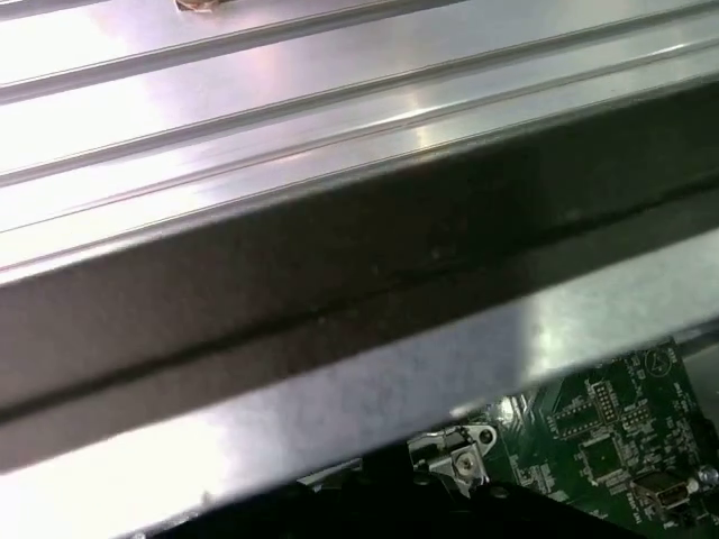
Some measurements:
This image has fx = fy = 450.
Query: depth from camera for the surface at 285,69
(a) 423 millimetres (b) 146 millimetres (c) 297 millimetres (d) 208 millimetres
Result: d
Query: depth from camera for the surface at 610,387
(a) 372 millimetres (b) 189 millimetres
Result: b
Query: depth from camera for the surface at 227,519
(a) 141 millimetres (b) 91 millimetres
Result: b
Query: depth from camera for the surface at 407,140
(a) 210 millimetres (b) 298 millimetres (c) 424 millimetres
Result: a
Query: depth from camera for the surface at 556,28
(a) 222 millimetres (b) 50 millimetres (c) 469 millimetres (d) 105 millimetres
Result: a
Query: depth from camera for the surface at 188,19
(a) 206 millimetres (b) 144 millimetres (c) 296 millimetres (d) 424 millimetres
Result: a
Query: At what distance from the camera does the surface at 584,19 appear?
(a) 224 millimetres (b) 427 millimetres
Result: a
